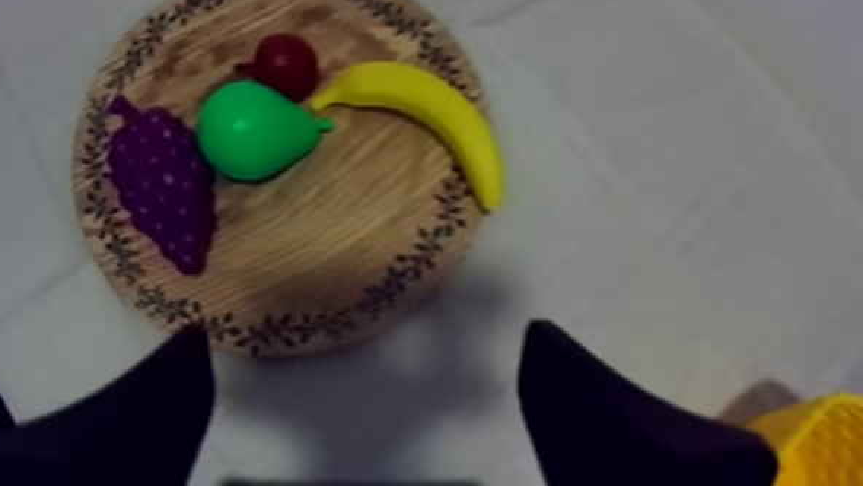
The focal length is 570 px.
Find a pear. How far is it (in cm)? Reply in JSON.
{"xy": [255, 130], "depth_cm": 34.6}
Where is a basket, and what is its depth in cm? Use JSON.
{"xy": [818, 441], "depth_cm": 32.0}
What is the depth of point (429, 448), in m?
0.34
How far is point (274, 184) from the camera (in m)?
0.39
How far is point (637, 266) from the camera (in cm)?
39.0
